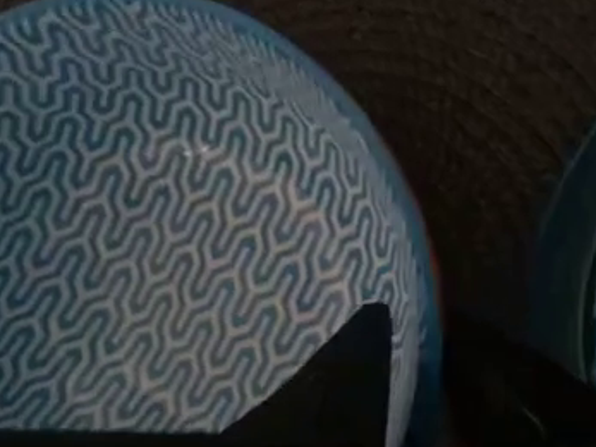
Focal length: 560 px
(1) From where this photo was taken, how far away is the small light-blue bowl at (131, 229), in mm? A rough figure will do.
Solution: 136 mm
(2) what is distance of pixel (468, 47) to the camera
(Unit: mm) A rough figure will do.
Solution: 129 mm
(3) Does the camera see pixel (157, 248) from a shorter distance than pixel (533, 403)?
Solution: no
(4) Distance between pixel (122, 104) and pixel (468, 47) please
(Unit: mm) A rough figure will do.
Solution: 80 mm
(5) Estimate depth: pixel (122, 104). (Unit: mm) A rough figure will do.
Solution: 128 mm
